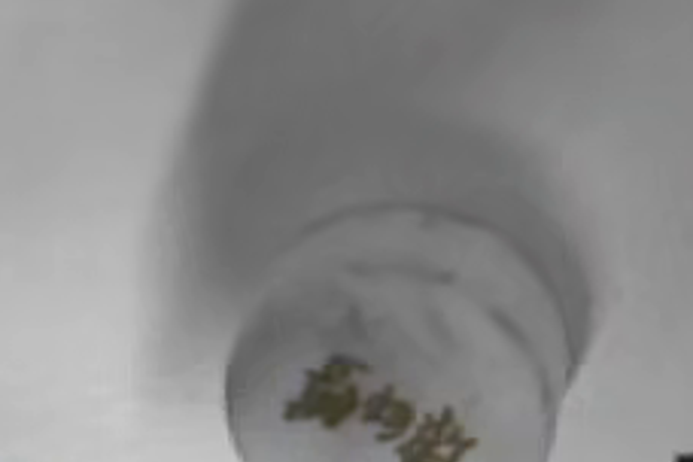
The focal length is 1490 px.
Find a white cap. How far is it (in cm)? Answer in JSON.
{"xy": [399, 372], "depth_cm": 12.4}
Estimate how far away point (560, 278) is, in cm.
13.1
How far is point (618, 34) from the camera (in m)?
0.12
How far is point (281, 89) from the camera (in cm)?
12.8
